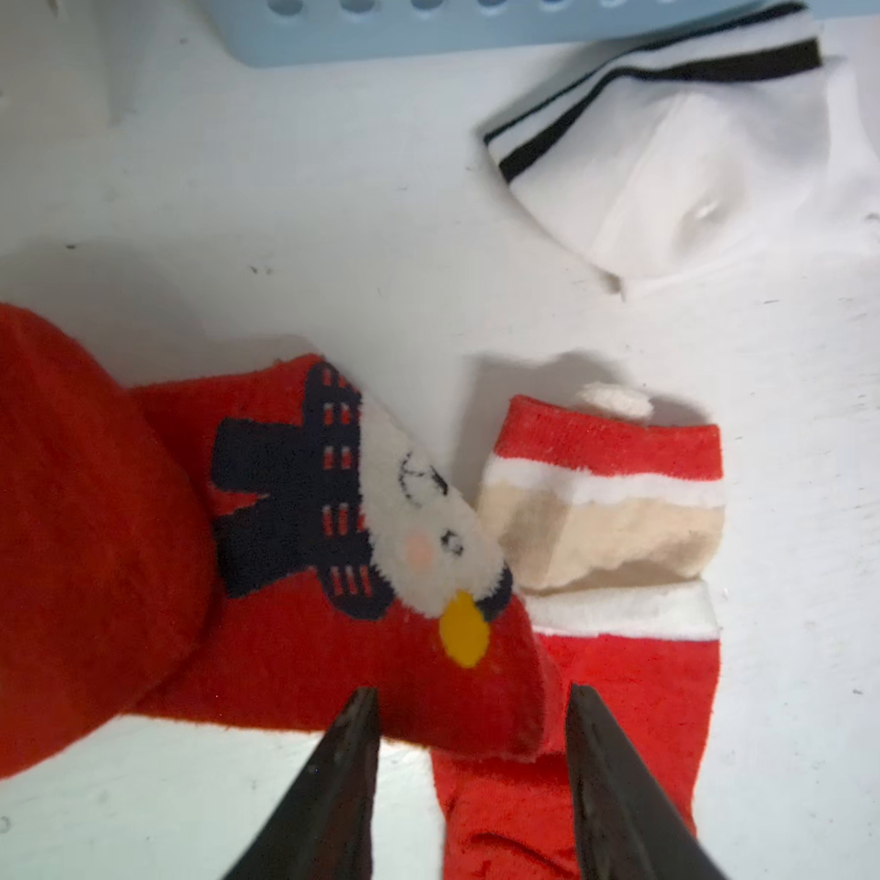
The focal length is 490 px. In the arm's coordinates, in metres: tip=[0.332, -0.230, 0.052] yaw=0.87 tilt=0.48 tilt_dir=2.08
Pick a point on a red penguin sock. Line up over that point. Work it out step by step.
Red penguin sock: at (9, 534)
Going straight down, the gripper lands at: (476, 712)
Error right in the picture ≈ -0.084 m
Error up in the picture ≈ 0.034 m
Picture right, in the arm's axes = (cos(yaw), sin(yaw)) = (cos(0.87), sin(0.87)) = (0.645, 0.764)
Picture up, in the arm's axes = (-sin(yaw), cos(yaw)) = (-0.764, 0.645)
Move = error right × picture right + error up × picture up = -0.084 × (0.645, 0.764) + 0.034 × (-0.764, 0.645) = (-0.080, -0.042) m
Target = tip + move = (0.332, -0.230) + (-0.080, -0.042) = (0.252, -0.272) m
Length of the move = √((-0.080)² + (-0.042)²) = 0.090 m
Already lined up (within 0.02 m)? 0.090 ≥ 0.02, so no
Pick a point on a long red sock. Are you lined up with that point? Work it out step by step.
Long red sock: at (625, 686)
Going straight down, the gripper lands at: (476, 712)
Error right in the picture ≈ 0.050 m
Error up in the picture ≈ -0.019 m (measured parallel to the ground, though from here the point appears above the landing spot)
Picture right, in the arm's axes = (cos(yaw), sin(yaw)) = (cos(0.87), sin(0.87)) = (0.645, 0.764)
Picture up, in the arm's axes = (-sin(yaw), cos(yaw)) = (-0.764, 0.645)
Move = error right × picture right + error up × picture up = 0.050 × (0.645, 0.764) + (-0.019) × (-0.764, 0.645) = (0.047, 0.026) m
Target = tip + move = (0.332, -0.230) + (0.047, 0.026) = (0.379, -0.204) m
Length of the move = √(0.047² + 0.026²) = 0.054 m
Lined up (within 0.02 m)? 0.054 ≥ 0.02, so no
